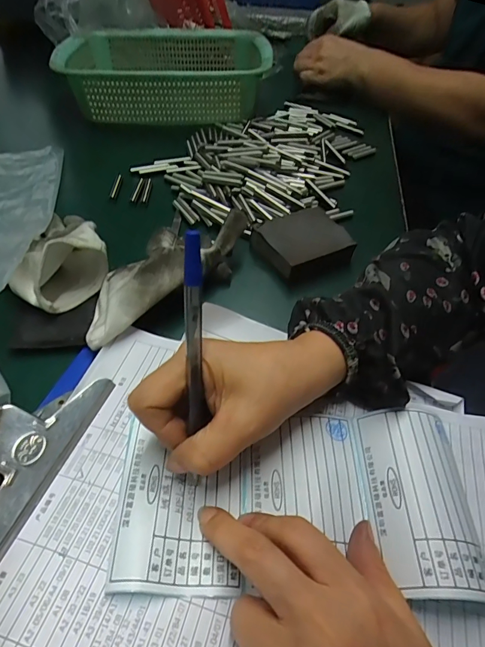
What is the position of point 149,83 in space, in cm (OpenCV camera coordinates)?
(-12.1, -31.1, 49.7)

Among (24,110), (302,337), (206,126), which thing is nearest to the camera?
(302,337)

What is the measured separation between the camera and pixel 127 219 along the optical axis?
0.419 m

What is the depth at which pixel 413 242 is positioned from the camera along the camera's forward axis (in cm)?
29.1

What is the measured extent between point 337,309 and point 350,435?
8.1cm

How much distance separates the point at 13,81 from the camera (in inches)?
36.87

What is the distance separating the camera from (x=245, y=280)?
0.354m

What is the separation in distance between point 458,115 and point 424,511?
0.616 metres

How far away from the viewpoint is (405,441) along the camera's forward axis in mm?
230

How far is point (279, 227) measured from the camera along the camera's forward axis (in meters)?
0.368

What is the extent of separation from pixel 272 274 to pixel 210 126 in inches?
12.47

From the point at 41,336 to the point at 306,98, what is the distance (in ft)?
2.057

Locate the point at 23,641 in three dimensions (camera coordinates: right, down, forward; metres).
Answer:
(-0.096, 0.139, 0.168)

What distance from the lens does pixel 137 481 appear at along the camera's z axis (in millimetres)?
214

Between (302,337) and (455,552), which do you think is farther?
(302,337)

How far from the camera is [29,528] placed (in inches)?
7.91

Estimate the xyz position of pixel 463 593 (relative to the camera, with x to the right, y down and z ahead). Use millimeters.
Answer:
(101, 124, 175)

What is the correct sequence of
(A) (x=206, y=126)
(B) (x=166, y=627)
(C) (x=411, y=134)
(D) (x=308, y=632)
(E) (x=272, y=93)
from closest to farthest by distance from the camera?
1. (D) (x=308, y=632)
2. (B) (x=166, y=627)
3. (A) (x=206, y=126)
4. (C) (x=411, y=134)
5. (E) (x=272, y=93)

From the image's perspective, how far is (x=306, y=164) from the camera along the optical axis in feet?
1.575

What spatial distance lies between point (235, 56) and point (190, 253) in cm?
62.8

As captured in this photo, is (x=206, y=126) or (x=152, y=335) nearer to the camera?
(x=152, y=335)

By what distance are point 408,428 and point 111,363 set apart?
0.201 meters
